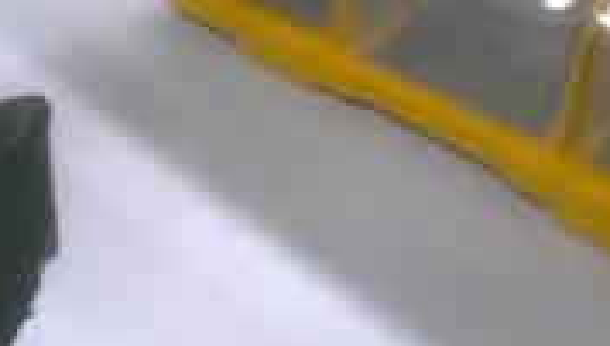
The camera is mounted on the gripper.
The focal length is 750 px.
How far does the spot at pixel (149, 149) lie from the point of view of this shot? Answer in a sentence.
Relative to the camera, the spot at pixel (149, 149) sits at a depth of 36 cm.

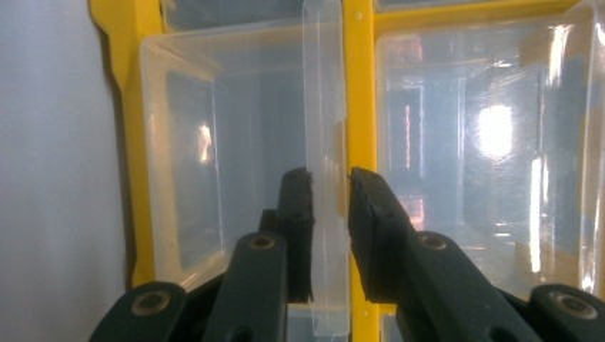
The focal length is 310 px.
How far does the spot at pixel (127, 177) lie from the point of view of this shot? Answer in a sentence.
Relative to the camera, the spot at pixel (127, 177) sits at a depth of 15 cm.

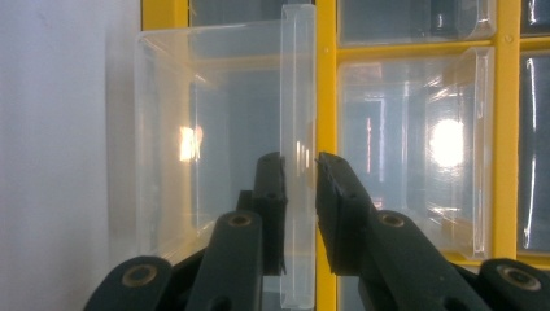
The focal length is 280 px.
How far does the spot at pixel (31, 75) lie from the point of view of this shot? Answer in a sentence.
Relative to the camera, the spot at pixel (31, 75) sits at a depth of 11 cm.

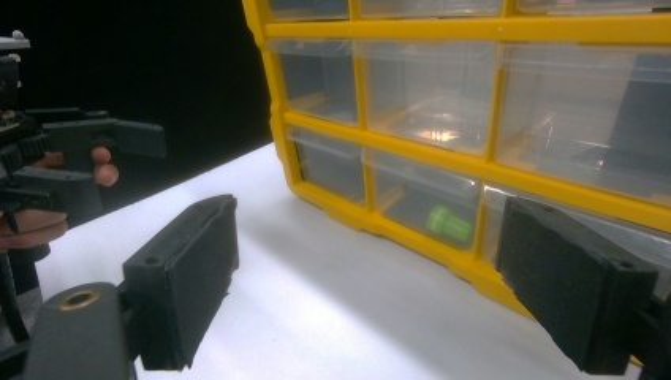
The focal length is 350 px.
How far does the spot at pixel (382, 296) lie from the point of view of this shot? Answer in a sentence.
Relative to the camera, the spot at pixel (382, 296) sits at a depth of 31 cm.

